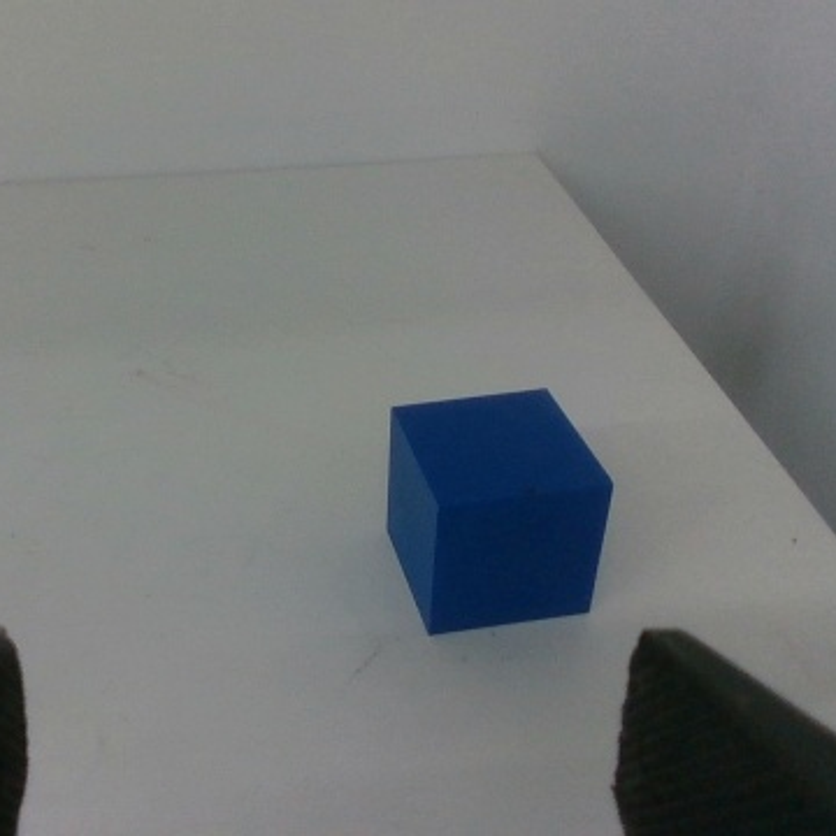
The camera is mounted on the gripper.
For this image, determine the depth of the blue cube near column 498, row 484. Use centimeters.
29.4 centimetres
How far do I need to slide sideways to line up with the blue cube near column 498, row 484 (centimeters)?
right: 5.6 centimetres
